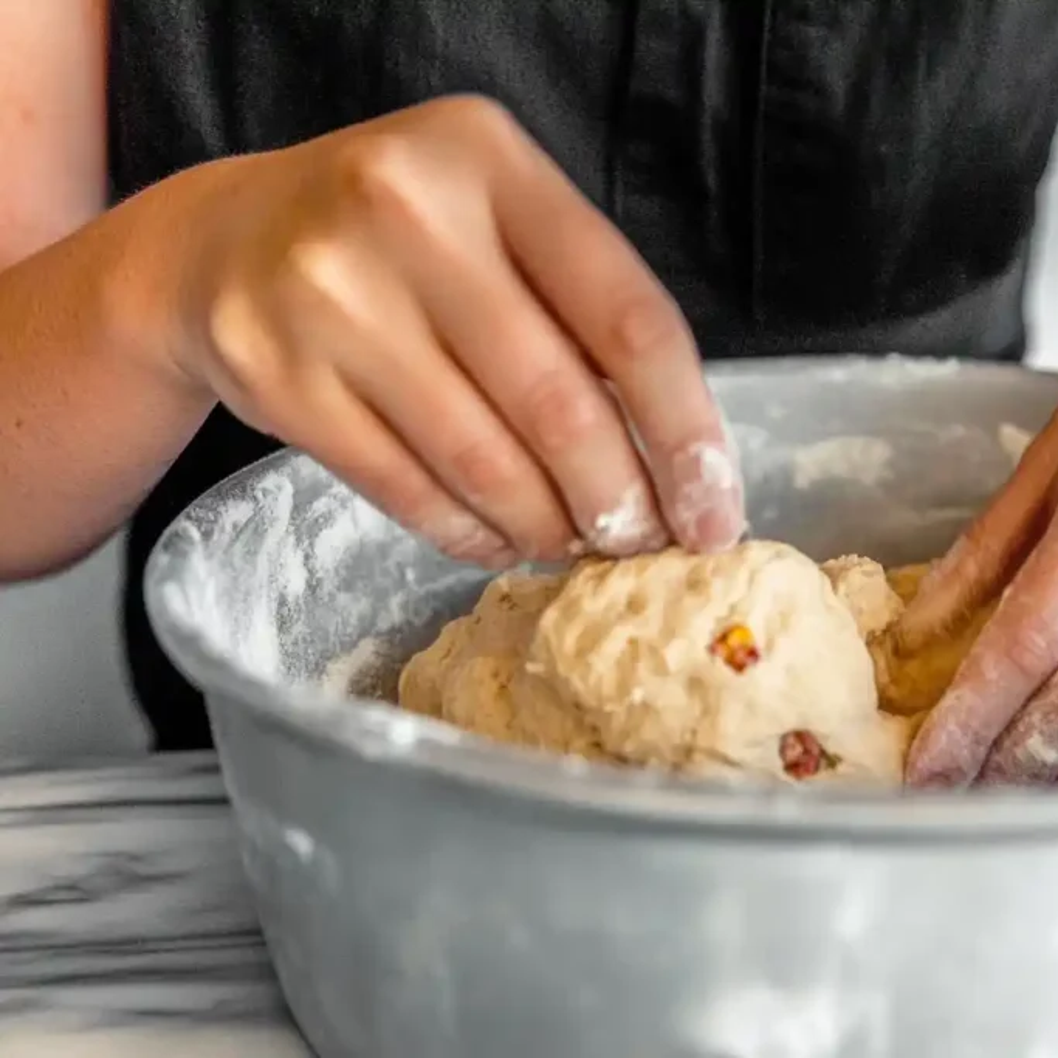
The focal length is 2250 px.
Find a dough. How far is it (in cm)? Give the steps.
Position in the image: (694, 665)
Opposite edges: (412, 660), (954, 669)
Size in the image = sqrt((954 - 412)**2 + (669 - 660)**2) = 542 px
Physical size ~ 14.0 cm
Distance from the camera = focal length * physical size / size in the image = 2250 * 14.0 / 542 = 58.1 cm
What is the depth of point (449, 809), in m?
0.447
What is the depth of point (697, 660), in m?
0.566
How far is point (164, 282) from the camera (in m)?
0.522
